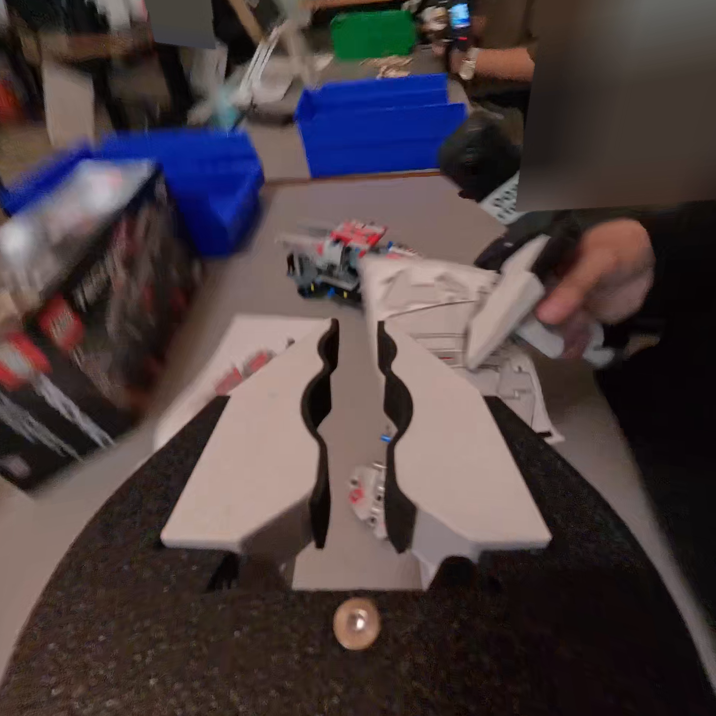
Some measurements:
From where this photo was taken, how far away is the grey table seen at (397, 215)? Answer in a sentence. The grey table seen at (397, 215) sits about 59.3 cm away.
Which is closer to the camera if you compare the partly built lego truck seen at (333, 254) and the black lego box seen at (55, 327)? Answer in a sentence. The black lego box is closest.
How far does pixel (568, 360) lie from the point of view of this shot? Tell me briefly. About 36.8 cm.
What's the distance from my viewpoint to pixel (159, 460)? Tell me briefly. 7.9 cm.
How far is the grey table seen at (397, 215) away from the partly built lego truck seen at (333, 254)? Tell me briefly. approx 24.0 cm
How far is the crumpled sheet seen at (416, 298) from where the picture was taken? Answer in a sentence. The crumpled sheet seen at (416, 298) sits about 21.3 cm away.
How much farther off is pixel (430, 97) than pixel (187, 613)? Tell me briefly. Around 72.7 cm deeper.
